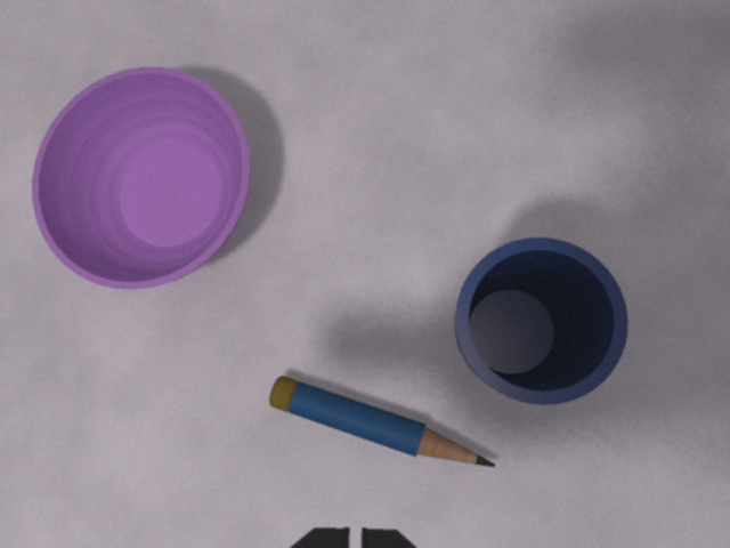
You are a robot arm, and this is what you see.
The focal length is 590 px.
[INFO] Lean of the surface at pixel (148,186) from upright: 90°
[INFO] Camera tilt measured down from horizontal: 79°
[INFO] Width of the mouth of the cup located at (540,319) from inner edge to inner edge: 4.0 centimetres
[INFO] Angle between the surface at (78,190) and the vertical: 34°
